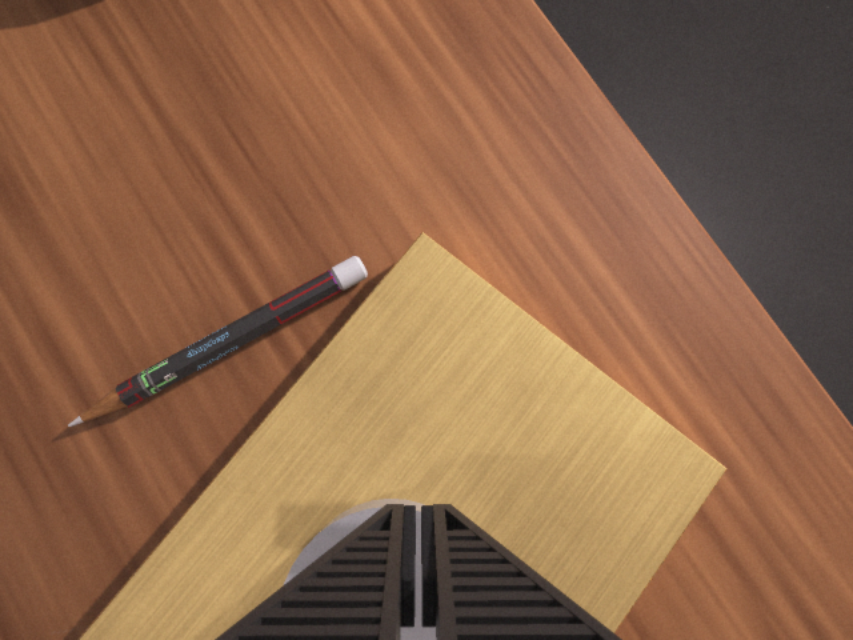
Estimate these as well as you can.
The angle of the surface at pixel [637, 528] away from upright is 90 degrees.
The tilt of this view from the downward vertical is 11 degrees.
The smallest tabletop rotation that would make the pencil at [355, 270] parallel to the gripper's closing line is 30 degrees.
